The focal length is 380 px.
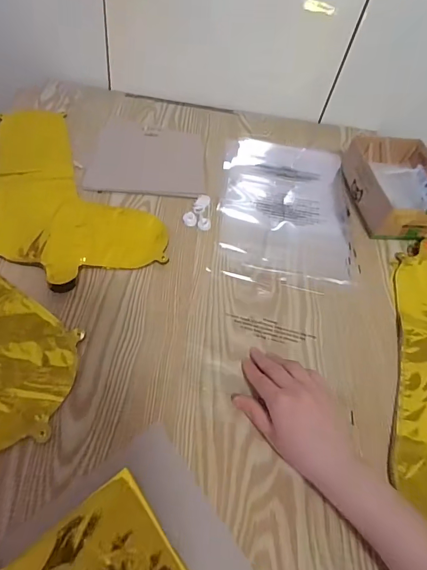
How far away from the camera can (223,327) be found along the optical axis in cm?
50.0

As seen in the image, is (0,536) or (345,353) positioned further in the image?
(345,353)

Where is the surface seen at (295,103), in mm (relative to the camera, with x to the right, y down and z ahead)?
(176, -390, 772)

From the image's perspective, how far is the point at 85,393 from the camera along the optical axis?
0.43 m

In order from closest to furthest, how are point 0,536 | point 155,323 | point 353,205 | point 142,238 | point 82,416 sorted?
point 0,536, point 82,416, point 155,323, point 142,238, point 353,205

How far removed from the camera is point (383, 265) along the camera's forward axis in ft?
1.95

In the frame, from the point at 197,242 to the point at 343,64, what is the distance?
486 millimetres

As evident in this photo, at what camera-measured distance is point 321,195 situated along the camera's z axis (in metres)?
0.66

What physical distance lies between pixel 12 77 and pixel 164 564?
3.667 feet

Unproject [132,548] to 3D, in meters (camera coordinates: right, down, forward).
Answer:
(-0.072, 0.222, 0.368)

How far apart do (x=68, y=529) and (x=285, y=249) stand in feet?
1.38

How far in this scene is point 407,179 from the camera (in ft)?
2.19

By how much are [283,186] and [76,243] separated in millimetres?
362

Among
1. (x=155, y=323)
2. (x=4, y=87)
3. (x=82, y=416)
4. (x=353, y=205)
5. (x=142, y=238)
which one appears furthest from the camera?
(x=4, y=87)

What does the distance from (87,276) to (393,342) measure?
1.333ft

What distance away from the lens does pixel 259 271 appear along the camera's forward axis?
21.82 inches

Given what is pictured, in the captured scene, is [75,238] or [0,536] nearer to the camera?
[0,536]

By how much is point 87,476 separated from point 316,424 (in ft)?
0.74

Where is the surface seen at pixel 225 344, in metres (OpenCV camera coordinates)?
(0.013, 0.067, 0.487)

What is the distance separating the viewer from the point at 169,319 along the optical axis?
0.49 metres

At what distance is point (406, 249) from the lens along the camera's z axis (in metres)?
0.62

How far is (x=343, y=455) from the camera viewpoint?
0.40 m

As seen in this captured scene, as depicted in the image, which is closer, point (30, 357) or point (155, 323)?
point (30, 357)
